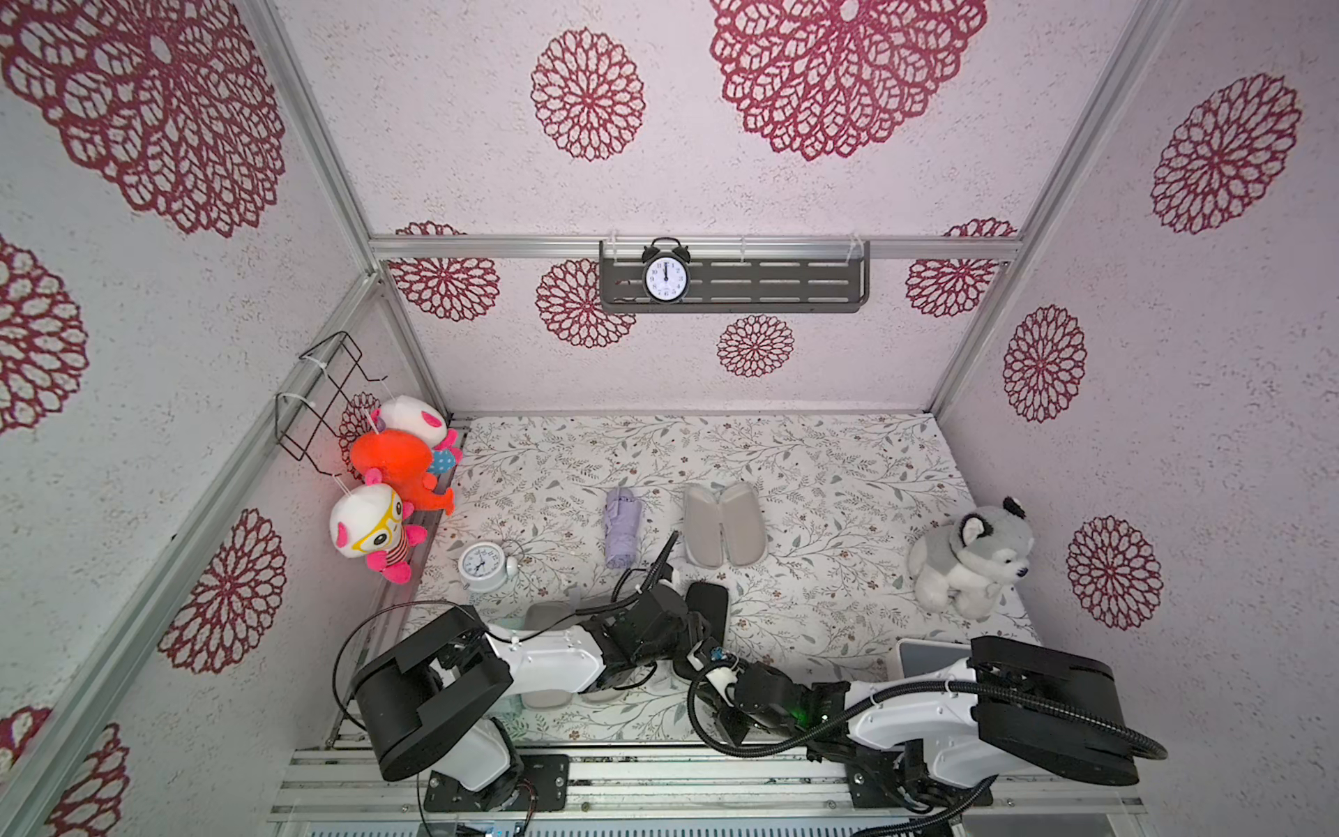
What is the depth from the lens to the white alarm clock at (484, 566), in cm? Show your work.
Real span ≈ 10.1 cm
Edge pixels: (465, 547), (502, 584)
Apparent span = √((502 − 465)² + (584 − 547)²) = 52 px
Focal length ≈ 520 px
Depth = focal length × real span ÷ apparent span = 520 × 10.1 ÷ 52 = 101.0 cm
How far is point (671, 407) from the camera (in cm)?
128.0
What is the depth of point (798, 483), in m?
1.114
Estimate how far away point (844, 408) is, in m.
1.284
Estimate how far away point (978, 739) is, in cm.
45.0
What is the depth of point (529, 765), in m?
0.783
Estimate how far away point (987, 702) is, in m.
0.459
